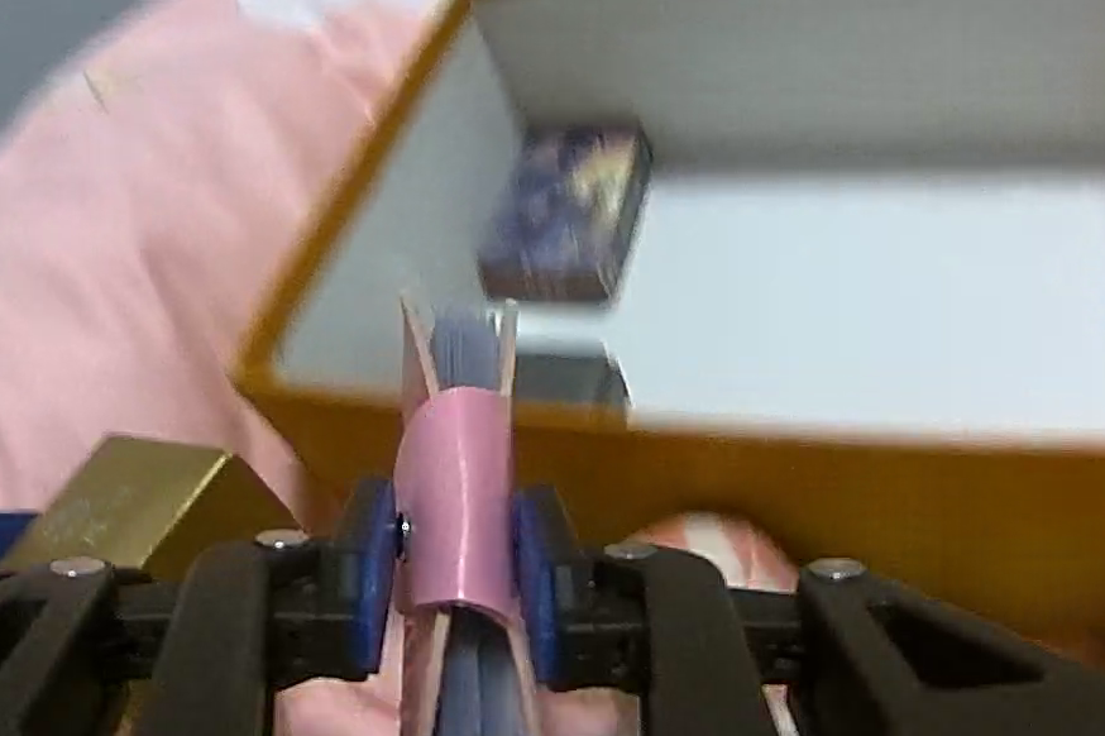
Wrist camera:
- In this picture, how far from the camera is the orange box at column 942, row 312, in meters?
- Approximately 0.320 m
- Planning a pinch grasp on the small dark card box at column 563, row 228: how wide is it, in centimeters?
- Approximately 6.2 cm
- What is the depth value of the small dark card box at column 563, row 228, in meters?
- Approximately 0.399 m
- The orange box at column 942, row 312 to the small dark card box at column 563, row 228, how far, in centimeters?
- Approximately 16.1 cm
